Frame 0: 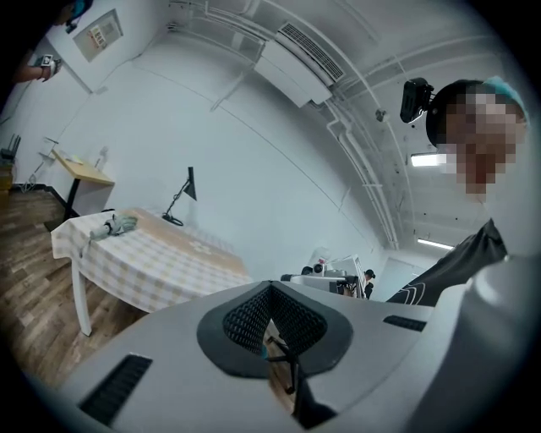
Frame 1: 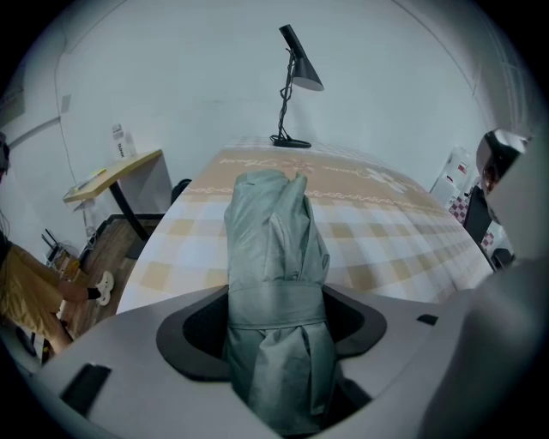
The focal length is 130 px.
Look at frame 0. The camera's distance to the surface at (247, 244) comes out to 1.60m.
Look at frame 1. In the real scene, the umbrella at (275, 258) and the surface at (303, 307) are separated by 0.04m, point to point.
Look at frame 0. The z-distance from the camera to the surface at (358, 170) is 1.88m.
